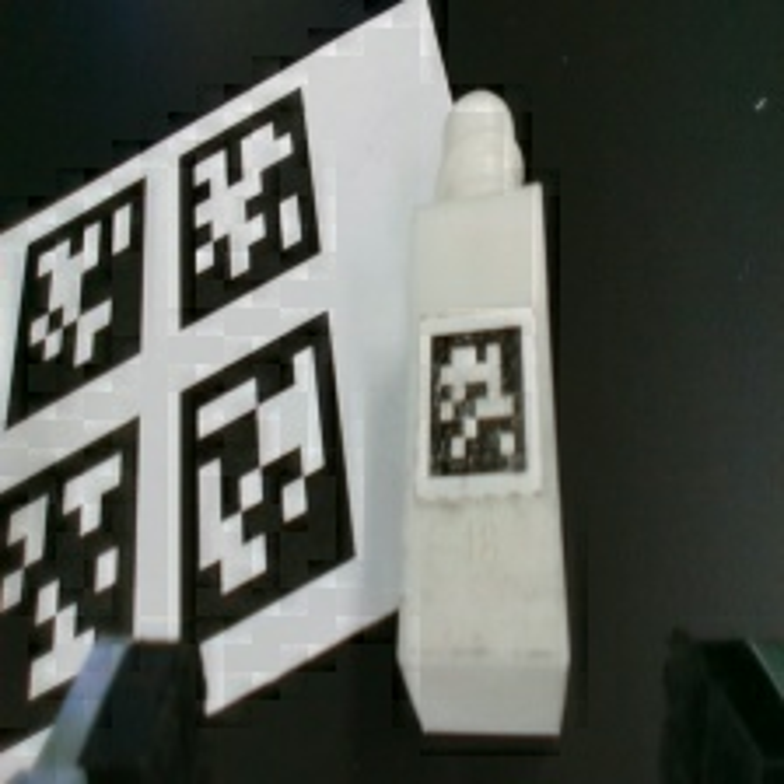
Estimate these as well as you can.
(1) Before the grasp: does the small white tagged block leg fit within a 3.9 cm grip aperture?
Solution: Yes
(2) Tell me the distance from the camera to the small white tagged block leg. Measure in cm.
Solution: 9.7
